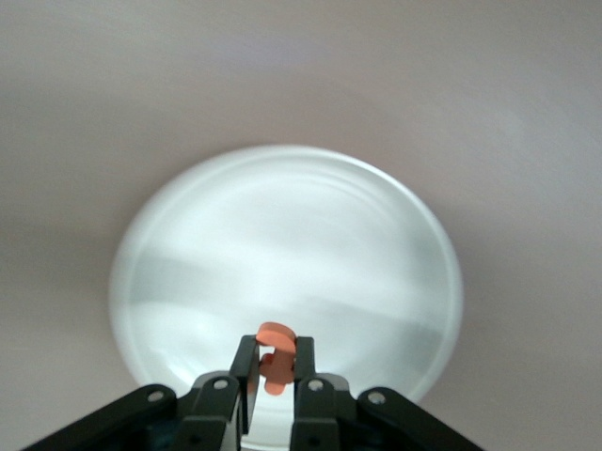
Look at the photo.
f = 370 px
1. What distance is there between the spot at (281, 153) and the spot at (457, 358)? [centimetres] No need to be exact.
approx. 19 centimetres
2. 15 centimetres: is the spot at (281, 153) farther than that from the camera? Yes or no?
yes
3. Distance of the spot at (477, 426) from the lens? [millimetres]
approx. 275 millimetres
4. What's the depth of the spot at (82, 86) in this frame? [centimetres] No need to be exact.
approx. 19 centimetres
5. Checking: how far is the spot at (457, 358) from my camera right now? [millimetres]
approx. 256 millimetres
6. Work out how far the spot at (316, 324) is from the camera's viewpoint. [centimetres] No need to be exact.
approx. 24 centimetres
